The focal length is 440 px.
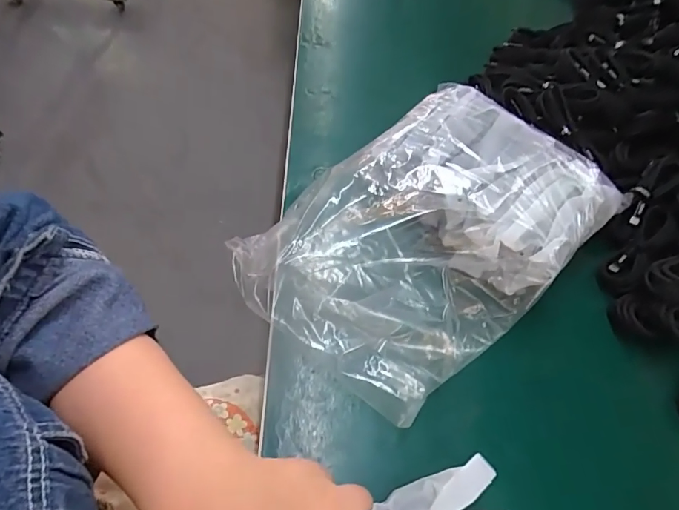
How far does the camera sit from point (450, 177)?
359mm

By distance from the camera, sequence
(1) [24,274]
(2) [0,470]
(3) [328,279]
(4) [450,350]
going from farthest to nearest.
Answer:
(3) [328,279] → (4) [450,350] → (1) [24,274] → (2) [0,470]

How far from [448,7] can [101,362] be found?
1052 millimetres

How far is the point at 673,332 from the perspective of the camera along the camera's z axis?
13.94 inches

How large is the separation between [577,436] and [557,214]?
20.8cm

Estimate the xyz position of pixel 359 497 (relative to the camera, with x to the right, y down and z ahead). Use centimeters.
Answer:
(1.2, 14.3, 25.9)

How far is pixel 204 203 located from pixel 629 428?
1.465 m

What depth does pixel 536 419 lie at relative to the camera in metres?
0.417

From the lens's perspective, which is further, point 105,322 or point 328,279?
point 328,279

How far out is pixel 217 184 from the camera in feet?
5.224

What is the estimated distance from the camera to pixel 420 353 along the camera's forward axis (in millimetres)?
342

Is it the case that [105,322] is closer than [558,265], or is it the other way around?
[105,322]

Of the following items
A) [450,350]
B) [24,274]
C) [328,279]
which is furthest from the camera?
[328,279]

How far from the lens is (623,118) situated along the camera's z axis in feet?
1.606

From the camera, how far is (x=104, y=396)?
0.230 meters

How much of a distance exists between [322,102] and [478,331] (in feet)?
1.064

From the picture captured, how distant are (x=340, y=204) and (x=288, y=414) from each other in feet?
0.528

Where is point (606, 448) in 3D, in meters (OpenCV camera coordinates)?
(0.238, 0.173, 0.391)

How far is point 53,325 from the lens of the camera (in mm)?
240

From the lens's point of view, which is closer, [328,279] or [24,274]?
[24,274]

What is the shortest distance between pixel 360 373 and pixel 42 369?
0.202 meters

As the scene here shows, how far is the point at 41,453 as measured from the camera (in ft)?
0.579

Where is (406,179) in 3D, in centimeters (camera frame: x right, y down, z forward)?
(5.5, -6.2, 36.1)
